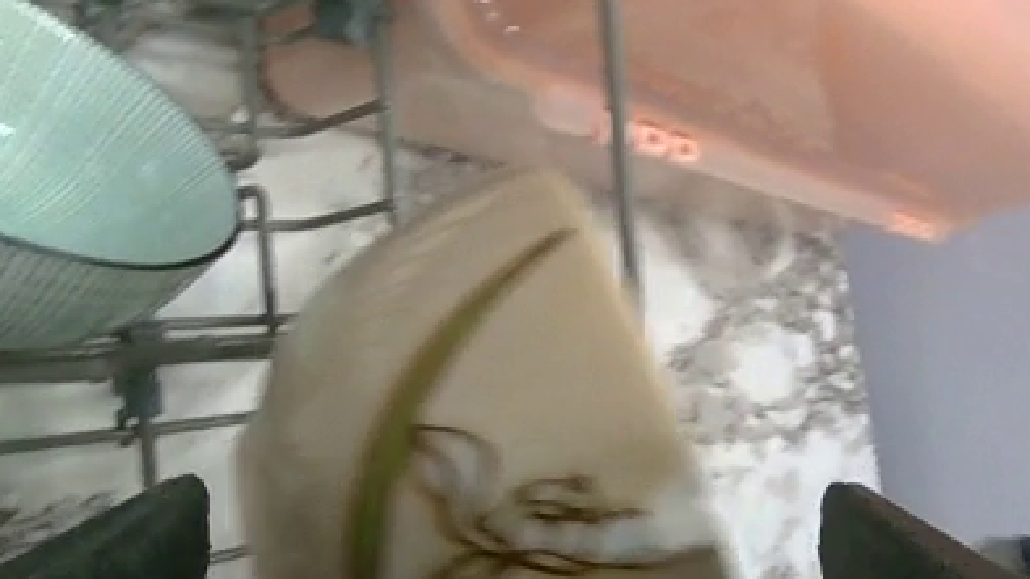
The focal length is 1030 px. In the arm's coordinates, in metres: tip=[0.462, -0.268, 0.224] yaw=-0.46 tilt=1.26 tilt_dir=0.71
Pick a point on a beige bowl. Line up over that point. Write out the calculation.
Beige bowl: pixel (499, 520)
Spot straight below the gripper: (512, 504)
Error right in the picture ≈ -0.010 m
Error up in the picture ≈ -0.003 m
Picture right, in the arm's axes = (cos(yaw), sin(yaw)) = (cos(-0.46), sin(-0.46)) = (0.896, -0.444)
Picture up, in the arm's axes = (-sin(yaw), cos(yaw)) = (0.444, 0.896)
Move = error right * picture right + error up * picture up = -0.010 * (0.896, -0.444) + (-0.003) * (0.444, 0.896) = (-0.010, 0.002) m
New position = tip + move = (0.462, -0.268) + (-0.010, 0.002) = (0.452, -0.266) m
Length of the move = sqrt((-0.010)^2 + 0.002^2) = 0.010 m
Lined up before moving (within 0.02 m)? 0.010 < 0.02, so yes
